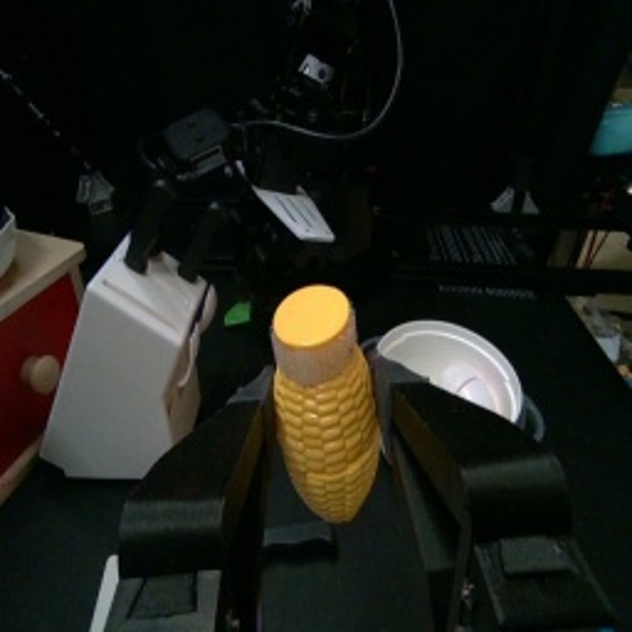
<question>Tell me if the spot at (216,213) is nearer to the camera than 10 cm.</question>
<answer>No.</answer>
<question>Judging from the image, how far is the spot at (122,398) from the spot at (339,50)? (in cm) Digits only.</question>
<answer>28.3</answer>
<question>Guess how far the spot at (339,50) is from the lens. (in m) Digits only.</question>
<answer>0.346</answer>
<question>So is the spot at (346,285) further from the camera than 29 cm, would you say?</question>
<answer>Yes.</answer>
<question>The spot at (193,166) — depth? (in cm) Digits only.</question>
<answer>25.7</answer>
